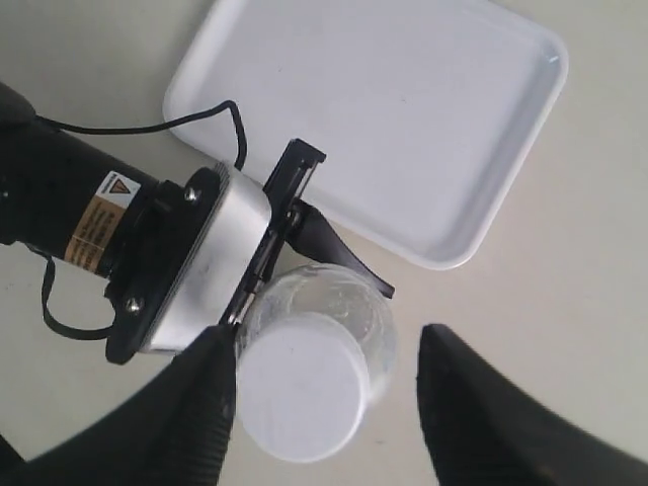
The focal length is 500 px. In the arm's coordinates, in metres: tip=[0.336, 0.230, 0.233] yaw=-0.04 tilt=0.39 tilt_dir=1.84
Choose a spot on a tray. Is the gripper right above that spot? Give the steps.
Tray: at (375, 112)
Going straight down, the gripper lands at: (336, 342)
Gap right in the image: about 0.009 m
Gap up in the image: about 0.122 m
Image right, in the arm's axes = (cos(yaw), sin(yaw)) = (cos(-0.04), sin(-0.04)) = (0.999, -0.040)
Image up, in the arm's axes = (-sin(yaw), cos(yaw)) = (0.040, 0.999)
Move = gap right * image right + gap up * image up = 0.009 * (0.999, -0.040) + 0.122 * (0.040, 0.999) = (0.014, 0.122) m
Target = tip + move = (0.336, 0.230) + (0.014, 0.122) = (0.350, 0.352) m
Distance to move = sqrt(0.014^2 + 0.122^2) = 0.123 m
Lined up (within 0.02 m)? 0.123 >= 0.02, so no
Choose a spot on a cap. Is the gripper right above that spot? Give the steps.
Cap: at (301, 385)
Going straight down, the gripper lands at: (336, 342)
Gap right in the image: about -0.011 m
Gap up in the image: about -0.012 m
Image right, in the arm's axes = (cos(yaw), sin(yaw)) = (cos(-0.04), sin(-0.04)) = (0.999, -0.040)
Image up, in the arm's axes = (-sin(yaw), cos(yaw)) = (0.040, 0.999)
Move = gap right * image right + gap up * image up = -0.011 * (0.999, -0.040) + (-0.012) * (0.040, 0.999) = (-0.011, -0.012) m
Target = tip + move = (0.336, 0.230) + (-0.011, -0.012) = (0.325, 0.218) m
Distance to move = sqrt((-0.011)^2 + (-0.012)^2) = 0.016 m
Lined up (within 0.02 m)? 0.016 < 0.02, so yes
